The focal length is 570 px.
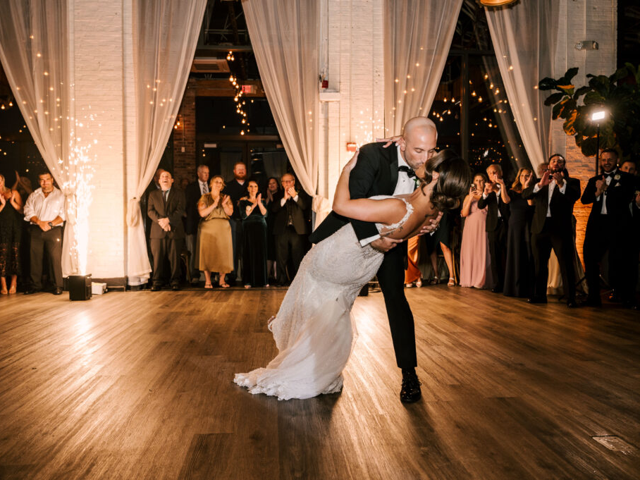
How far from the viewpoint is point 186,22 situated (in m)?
7.18

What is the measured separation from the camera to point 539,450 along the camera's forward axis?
84.0 inches

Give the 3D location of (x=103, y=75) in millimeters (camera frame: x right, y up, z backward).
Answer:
(-2757, 2105, -7205)

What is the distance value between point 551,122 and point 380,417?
6.06 metres

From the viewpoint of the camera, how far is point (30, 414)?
2538mm

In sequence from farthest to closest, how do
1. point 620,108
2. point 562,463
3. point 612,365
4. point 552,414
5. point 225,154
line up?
1. point 225,154
2. point 620,108
3. point 612,365
4. point 552,414
5. point 562,463

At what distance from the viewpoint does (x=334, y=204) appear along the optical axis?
102 inches

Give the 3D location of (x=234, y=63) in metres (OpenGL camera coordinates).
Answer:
(-1.75, 3.60, -11.53)

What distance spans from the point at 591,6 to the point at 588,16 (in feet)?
0.46

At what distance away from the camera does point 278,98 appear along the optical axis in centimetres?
726

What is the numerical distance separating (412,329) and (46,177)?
5.79 meters

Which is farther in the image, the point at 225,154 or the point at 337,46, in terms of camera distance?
the point at 225,154

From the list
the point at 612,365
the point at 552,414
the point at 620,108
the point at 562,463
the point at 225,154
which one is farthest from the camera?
the point at 225,154

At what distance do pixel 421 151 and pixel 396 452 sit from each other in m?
1.29

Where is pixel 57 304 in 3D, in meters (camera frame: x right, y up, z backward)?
(-2.81, -0.69, -6.04)

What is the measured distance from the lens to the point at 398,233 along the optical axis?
2.50 metres

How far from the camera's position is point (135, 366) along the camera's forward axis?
340 centimetres

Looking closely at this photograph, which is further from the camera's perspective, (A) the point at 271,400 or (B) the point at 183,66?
(B) the point at 183,66

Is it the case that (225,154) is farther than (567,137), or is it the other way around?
(225,154)

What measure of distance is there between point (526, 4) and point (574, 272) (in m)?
3.99

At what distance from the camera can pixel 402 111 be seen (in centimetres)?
728

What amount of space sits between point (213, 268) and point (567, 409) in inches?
209

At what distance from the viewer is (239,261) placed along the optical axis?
785 cm
